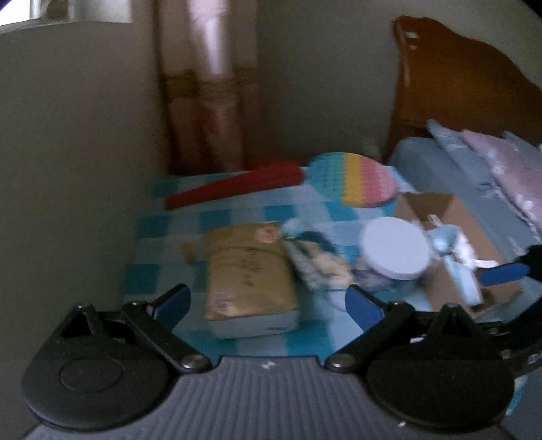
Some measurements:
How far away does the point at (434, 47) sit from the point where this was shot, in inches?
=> 29.7in
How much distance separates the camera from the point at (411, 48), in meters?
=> 0.764m
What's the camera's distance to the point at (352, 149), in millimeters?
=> 1226mm
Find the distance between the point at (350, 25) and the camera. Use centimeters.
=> 79.0cm
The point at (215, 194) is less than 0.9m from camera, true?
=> Yes
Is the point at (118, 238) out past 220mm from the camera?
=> Yes
